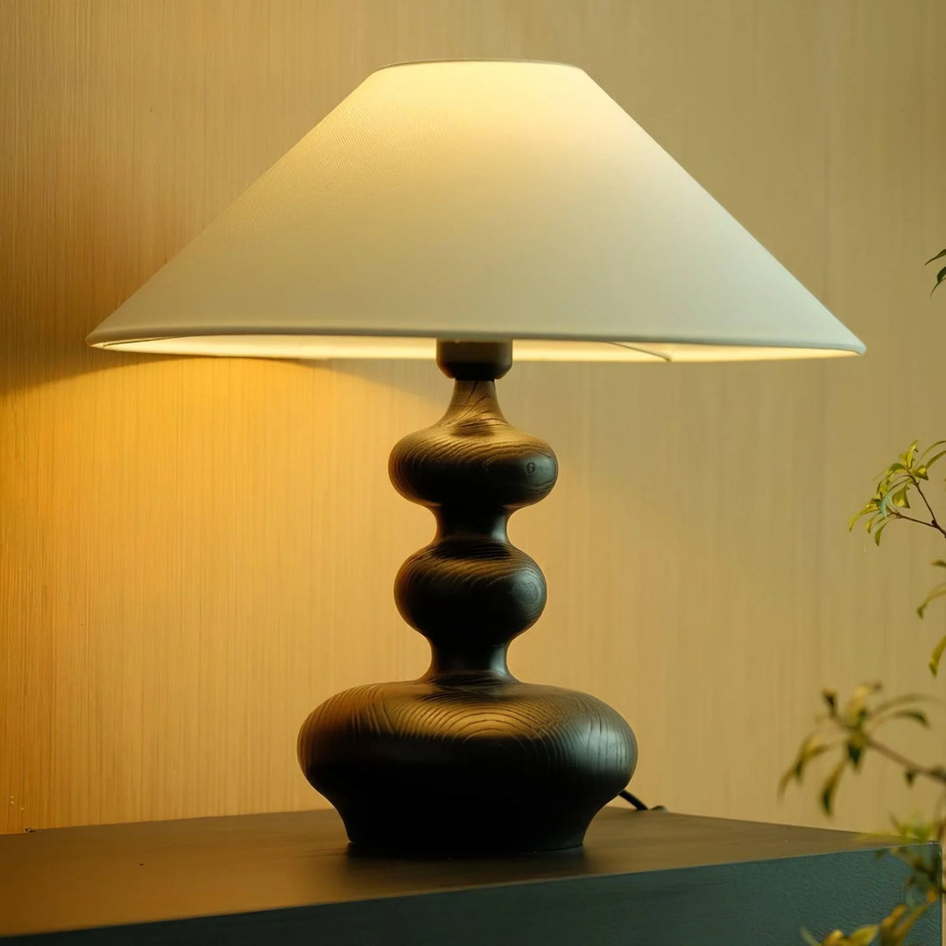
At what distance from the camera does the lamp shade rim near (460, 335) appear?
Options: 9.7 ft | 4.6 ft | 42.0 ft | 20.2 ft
4.6 ft
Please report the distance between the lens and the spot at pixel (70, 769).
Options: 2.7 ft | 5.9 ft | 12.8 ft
5.9 ft
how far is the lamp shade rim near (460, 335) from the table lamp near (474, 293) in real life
0.1 ft
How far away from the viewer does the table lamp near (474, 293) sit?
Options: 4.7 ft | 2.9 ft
4.7 ft
